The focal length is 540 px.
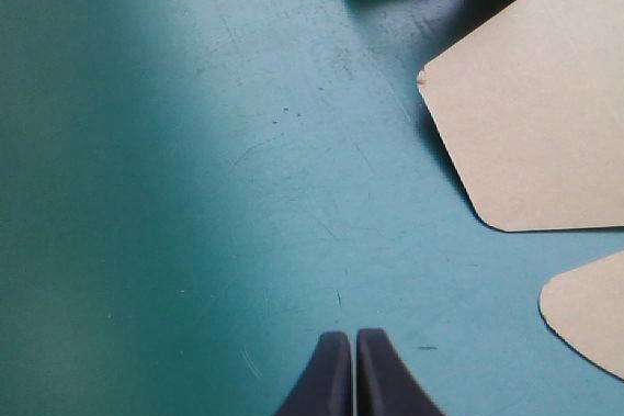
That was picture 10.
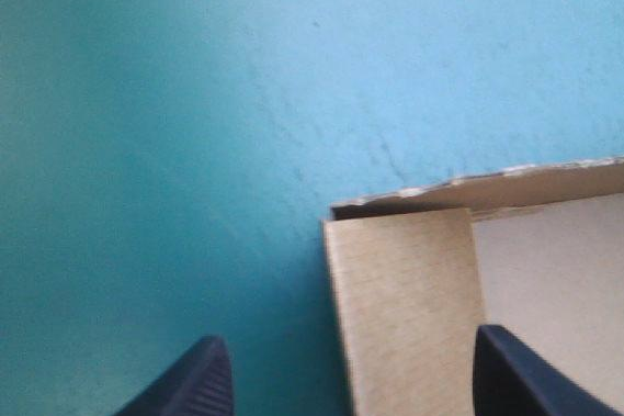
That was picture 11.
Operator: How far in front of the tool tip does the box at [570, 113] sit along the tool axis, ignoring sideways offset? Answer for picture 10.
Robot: 0.198 metres
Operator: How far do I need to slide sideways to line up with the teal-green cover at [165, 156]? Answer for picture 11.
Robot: Left 0.095 metres
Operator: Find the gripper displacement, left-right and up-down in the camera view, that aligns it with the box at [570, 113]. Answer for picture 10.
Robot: Right 0.122 metres, up 0.025 metres
